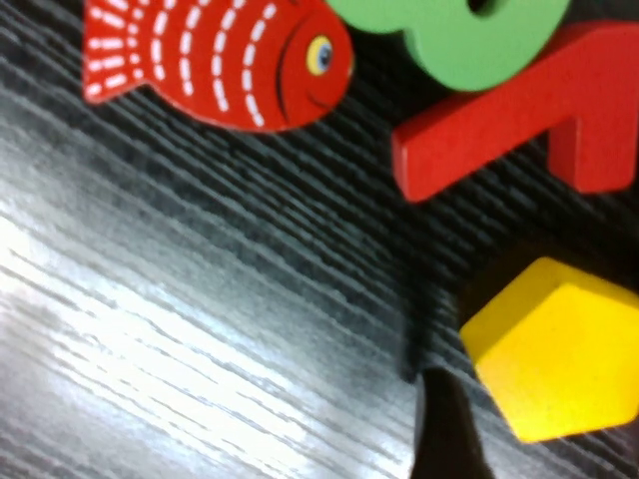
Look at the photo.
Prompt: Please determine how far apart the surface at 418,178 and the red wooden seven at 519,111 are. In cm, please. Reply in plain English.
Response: Around 1.8 cm.

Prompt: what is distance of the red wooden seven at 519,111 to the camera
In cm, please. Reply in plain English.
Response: Somewhere near 9.1 cm.

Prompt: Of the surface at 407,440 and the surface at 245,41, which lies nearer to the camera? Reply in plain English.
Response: The surface at 245,41, by the look of it.

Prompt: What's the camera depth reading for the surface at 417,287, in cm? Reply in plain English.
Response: Maybe 11.6 cm.

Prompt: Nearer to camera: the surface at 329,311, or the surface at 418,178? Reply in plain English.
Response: The surface at 418,178.

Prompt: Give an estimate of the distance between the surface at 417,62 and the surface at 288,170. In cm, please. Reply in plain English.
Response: About 2.8 cm, straight-line.

